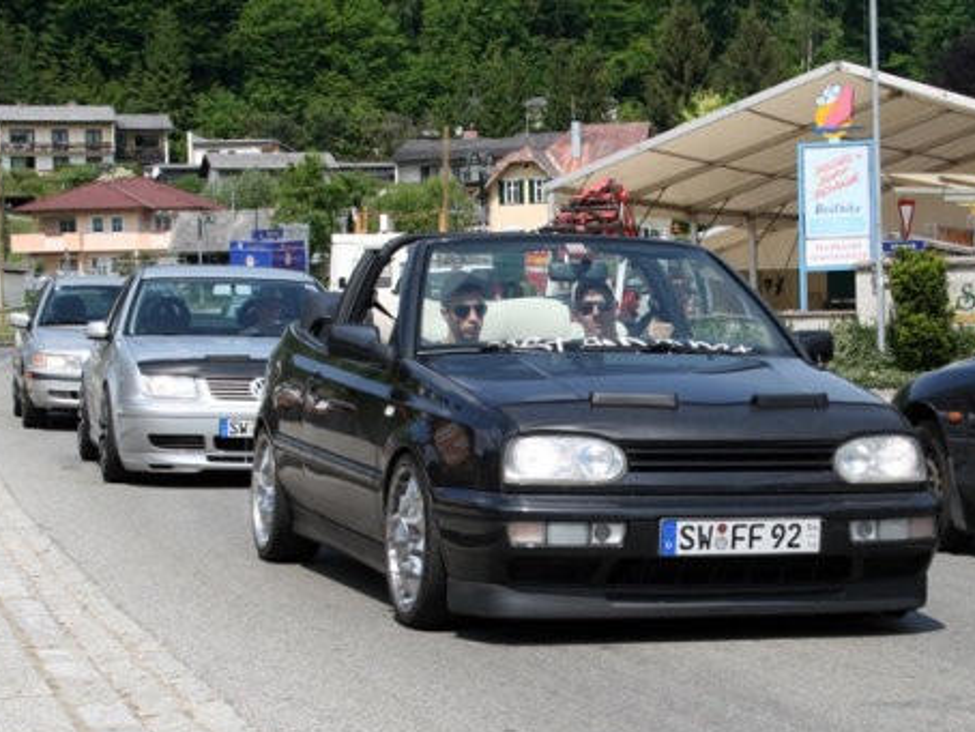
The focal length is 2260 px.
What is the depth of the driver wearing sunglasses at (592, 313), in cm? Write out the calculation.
Endpoints: (595, 280), (595, 338)
Real size ≈ 24.3 cm
Size in the image = 338 - 280 = 58 px
Depth = focal length × real size / size in the image = 2260 × 24.3 / 58 = 946.9 cm
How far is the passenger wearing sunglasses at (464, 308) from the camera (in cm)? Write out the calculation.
Endpoints: (464, 273), (464, 344)
Real size ≈ 29.8 cm
Size in the image = 344 - 273 = 71 px
Depth = focal length × real size / size in the image = 2260 × 29.8 / 71 = 948.6 cm
